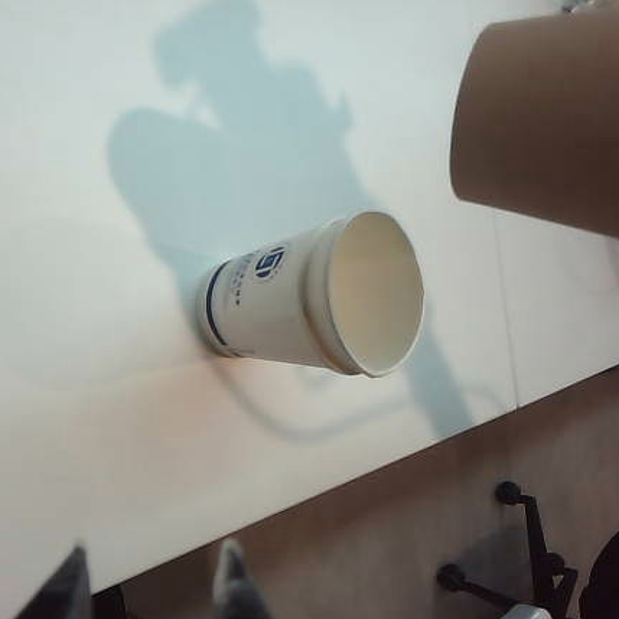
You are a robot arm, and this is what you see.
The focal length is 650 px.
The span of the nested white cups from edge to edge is 3 in.
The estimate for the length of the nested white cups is 4 in.
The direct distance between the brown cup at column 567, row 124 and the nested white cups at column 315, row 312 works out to 5 in.
